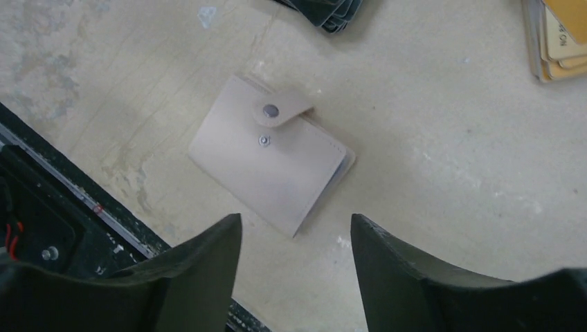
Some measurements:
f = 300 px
(1) How far should the jaws open to grab the card holder at pixel (268, 153) (inches)?
Solution: ~4.1 inches.
(2) distance camera the card holder at pixel (268, 153)
Measure in inches.
Solution: ~8.6 inches.
